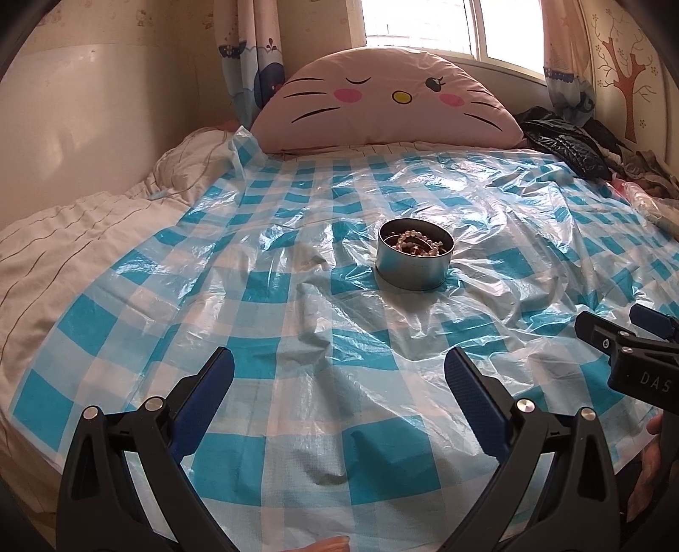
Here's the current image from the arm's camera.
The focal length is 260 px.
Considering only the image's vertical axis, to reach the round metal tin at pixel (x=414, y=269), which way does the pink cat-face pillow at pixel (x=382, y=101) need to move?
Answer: down
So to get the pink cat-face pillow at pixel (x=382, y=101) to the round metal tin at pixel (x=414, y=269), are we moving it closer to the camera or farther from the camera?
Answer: closer
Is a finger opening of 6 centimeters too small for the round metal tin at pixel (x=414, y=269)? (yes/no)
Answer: Yes.
